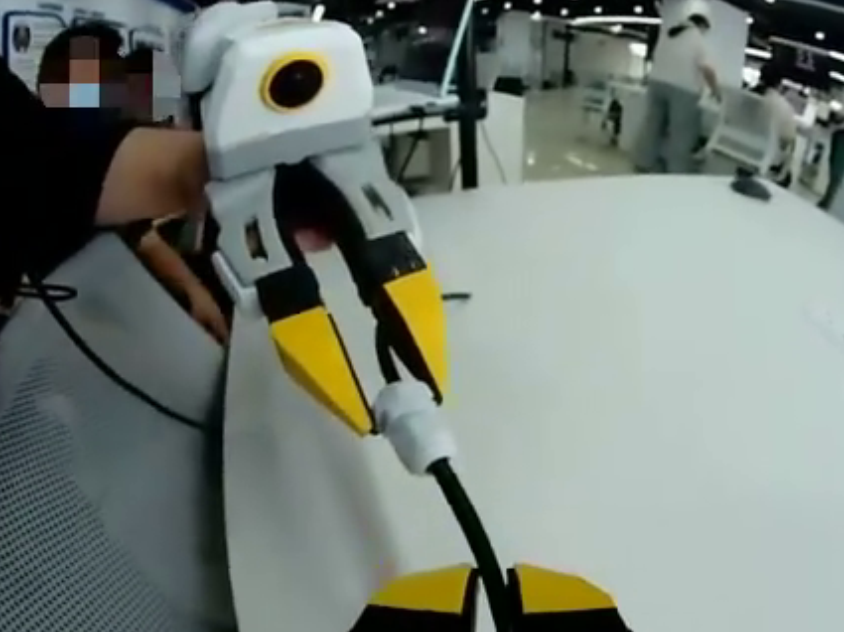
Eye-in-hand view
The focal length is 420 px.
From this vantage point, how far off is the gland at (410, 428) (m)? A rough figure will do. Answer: Approx. 0.13 metres
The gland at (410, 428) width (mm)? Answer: Approx. 19 millimetres
